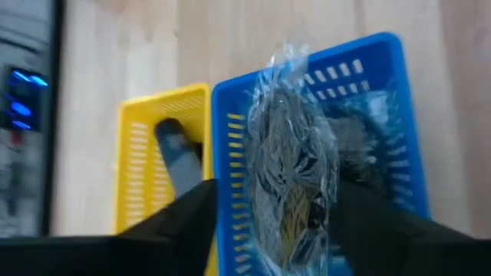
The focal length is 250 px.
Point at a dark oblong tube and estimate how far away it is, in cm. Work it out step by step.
Position in the image: (178, 157)
Edges: (163, 161), (196, 151)
Size in the image = sqrt((196 - 163)^2 + (161 - 151)^2) = 34 px
Actual size: about 3.2 cm
Depth = focal length * actual size / size in the image = 250 * 3.2 / 34 = 23.5 cm
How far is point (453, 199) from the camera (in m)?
0.142
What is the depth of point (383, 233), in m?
0.067
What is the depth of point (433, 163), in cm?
14.8
